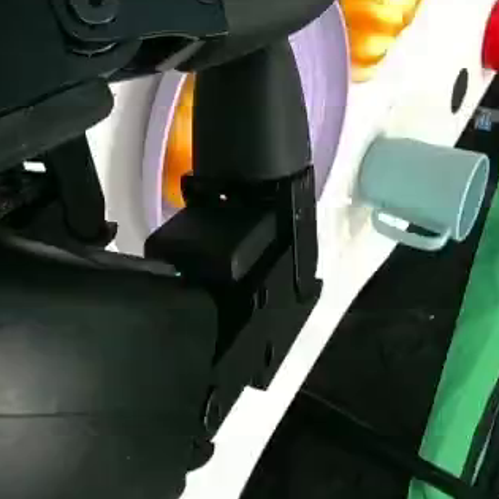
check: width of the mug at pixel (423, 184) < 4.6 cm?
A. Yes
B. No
B. No
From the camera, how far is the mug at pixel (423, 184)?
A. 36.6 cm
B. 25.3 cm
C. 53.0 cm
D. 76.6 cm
C. 53.0 cm
